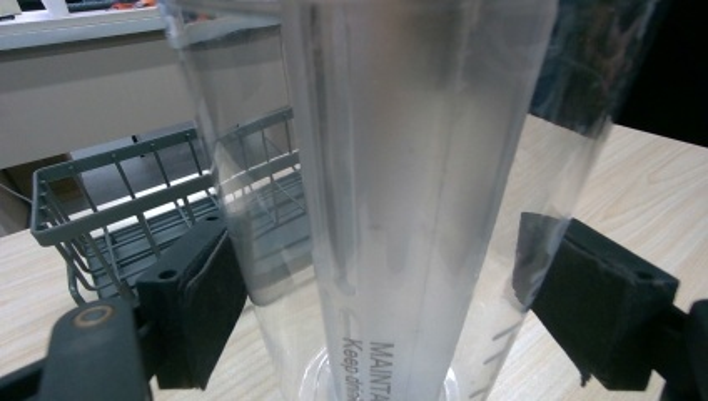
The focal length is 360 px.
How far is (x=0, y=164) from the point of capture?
4.020ft

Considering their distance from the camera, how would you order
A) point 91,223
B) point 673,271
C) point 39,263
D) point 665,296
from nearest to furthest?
point 665,296 < point 91,223 < point 673,271 < point 39,263

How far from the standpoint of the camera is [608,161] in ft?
1.438

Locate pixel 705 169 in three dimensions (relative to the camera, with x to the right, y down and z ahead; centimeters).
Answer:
(39.8, -3.6, 40.8)

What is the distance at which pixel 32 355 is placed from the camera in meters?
0.246

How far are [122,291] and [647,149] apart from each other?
58.1 cm

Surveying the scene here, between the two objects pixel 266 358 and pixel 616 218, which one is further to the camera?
pixel 616 218

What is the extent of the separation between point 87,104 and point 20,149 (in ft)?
0.860

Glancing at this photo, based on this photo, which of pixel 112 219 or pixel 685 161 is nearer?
pixel 112 219

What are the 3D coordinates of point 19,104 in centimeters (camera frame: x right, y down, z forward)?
(-109.5, -31.5, 117.6)

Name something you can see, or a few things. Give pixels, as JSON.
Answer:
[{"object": "cup", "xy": [399, 191]}, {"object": "basket", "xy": [126, 199]}]

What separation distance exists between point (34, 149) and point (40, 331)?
136.0cm

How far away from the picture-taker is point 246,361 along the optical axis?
242 millimetres

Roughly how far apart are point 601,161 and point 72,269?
0.531 m

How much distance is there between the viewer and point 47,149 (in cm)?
127.6

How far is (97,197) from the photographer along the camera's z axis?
1639 millimetres

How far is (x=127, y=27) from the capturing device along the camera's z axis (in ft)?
3.981

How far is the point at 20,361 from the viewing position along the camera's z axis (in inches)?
9.56
